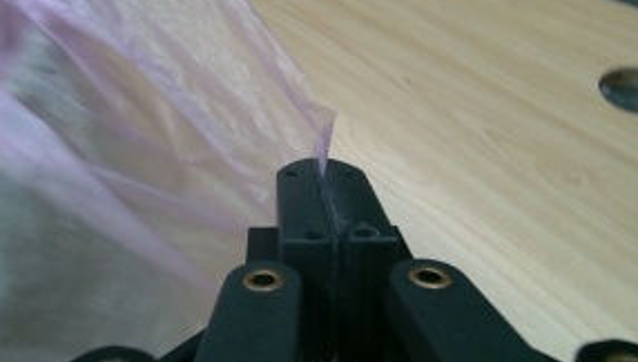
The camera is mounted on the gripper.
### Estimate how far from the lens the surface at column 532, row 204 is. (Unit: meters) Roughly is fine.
That's 0.30 meters.

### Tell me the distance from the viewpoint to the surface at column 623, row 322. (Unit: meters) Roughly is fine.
About 0.26 meters.

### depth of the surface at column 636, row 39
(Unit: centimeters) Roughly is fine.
That's 38 centimeters.

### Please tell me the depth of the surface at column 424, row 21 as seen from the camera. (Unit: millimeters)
About 421 millimeters from the camera.

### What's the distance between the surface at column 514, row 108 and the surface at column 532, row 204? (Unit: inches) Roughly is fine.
It's about 3 inches.

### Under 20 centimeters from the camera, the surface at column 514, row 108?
No.

